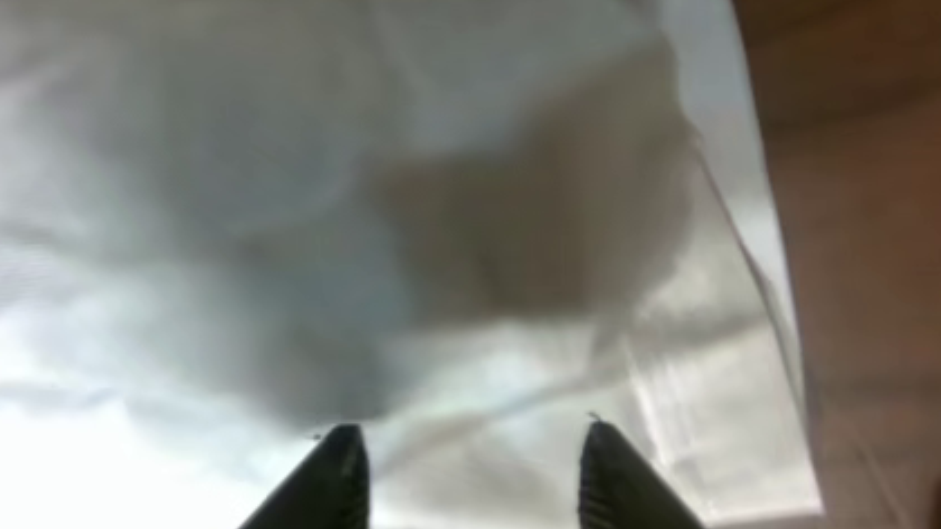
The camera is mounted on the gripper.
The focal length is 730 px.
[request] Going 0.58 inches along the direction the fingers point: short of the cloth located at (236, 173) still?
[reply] yes
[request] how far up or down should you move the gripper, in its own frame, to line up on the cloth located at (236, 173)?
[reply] up 1.2 inches
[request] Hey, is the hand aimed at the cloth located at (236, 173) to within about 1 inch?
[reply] no
